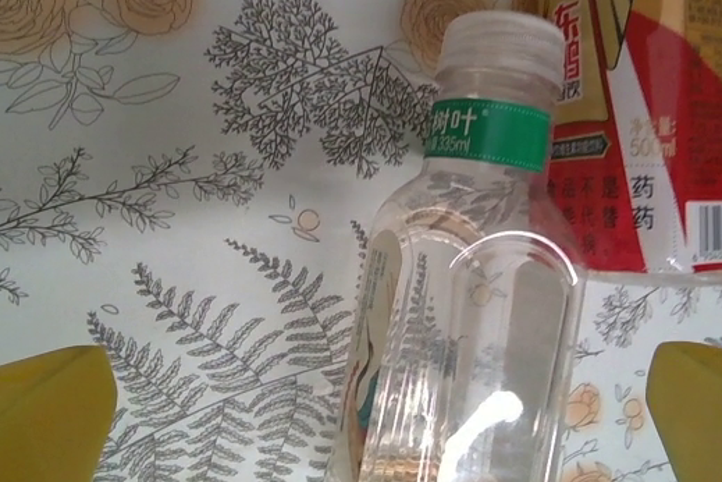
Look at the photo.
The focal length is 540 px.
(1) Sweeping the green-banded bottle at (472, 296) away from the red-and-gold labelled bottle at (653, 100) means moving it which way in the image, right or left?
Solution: Left.
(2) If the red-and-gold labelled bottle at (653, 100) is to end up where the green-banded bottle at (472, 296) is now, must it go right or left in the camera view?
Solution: Left.
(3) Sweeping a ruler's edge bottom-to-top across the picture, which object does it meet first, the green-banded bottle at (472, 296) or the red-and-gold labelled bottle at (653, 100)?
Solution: The green-banded bottle.
